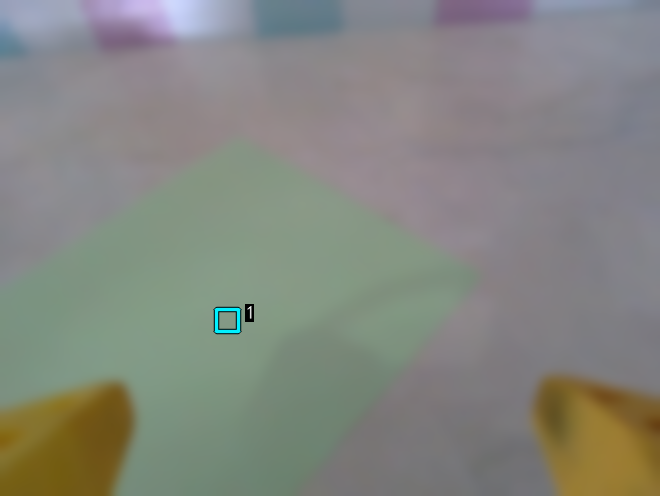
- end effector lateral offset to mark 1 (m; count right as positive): -0.049
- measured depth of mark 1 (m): 0.193
